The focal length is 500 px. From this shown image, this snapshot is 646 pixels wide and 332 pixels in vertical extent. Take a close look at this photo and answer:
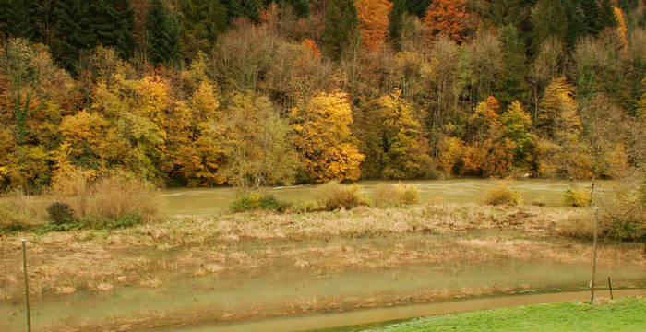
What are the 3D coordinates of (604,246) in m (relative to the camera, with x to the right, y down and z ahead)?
(16.38, 4.69, 29.19)

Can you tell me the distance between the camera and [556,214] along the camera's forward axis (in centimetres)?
3791

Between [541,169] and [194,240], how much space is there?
4215 centimetres

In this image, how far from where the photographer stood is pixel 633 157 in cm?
2930

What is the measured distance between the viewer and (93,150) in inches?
1969

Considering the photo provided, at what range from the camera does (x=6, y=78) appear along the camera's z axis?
1966 inches

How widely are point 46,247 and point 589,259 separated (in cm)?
2935

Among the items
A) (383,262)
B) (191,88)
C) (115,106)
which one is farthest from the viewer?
(191,88)

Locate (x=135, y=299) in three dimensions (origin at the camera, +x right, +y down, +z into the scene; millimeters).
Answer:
(-7819, 5552, 20922)

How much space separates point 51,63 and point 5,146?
10.4m

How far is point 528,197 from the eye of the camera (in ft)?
157

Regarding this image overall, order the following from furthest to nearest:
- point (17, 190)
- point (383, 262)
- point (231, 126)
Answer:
1. point (231, 126)
2. point (17, 190)
3. point (383, 262)

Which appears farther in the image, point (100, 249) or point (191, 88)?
point (191, 88)

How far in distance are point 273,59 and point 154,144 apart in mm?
20961

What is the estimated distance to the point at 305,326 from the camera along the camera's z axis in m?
18.4

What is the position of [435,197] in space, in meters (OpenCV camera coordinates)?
(9.80, 2.78, 43.91)

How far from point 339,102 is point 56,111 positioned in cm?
3135

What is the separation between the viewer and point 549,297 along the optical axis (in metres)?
21.0

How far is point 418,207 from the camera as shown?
130 ft

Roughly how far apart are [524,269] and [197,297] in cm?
1575

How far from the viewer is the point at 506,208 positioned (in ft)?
131

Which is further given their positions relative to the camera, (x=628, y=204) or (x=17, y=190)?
(x=17, y=190)

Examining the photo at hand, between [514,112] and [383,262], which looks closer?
[383,262]
